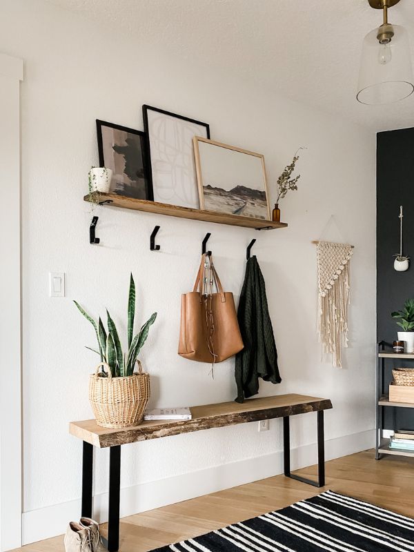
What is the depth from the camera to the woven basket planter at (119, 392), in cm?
220.7
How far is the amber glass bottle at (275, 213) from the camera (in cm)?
316.8
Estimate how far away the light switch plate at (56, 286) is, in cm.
238.5
